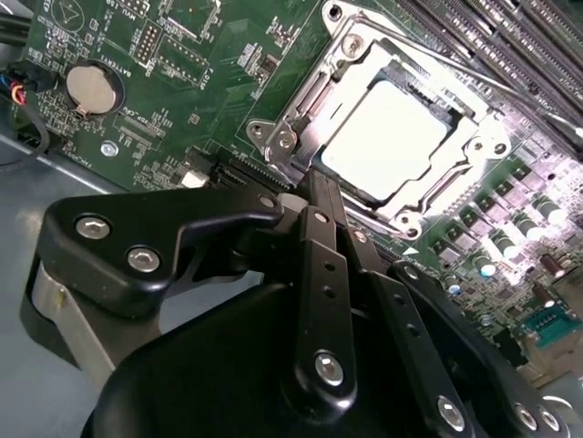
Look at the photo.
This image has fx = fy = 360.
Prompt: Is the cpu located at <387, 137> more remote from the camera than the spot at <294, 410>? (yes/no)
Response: Yes.

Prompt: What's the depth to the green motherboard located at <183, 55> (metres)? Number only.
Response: 0.145

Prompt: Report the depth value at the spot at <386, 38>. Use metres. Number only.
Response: 0.137

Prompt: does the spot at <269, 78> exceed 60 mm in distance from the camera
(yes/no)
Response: Yes.

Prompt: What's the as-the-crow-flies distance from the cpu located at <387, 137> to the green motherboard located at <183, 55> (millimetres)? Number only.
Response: 90

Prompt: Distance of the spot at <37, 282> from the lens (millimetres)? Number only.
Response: 74

